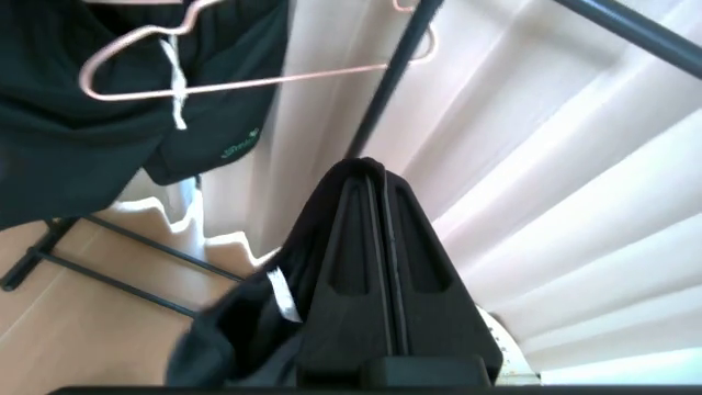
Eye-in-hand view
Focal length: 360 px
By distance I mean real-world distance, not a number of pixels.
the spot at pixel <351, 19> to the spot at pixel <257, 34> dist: 157 mm
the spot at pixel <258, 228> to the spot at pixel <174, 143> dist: 540 mm
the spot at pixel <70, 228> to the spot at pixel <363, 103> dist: 1098 mm
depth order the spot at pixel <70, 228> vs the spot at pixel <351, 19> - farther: the spot at pixel <70, 228>
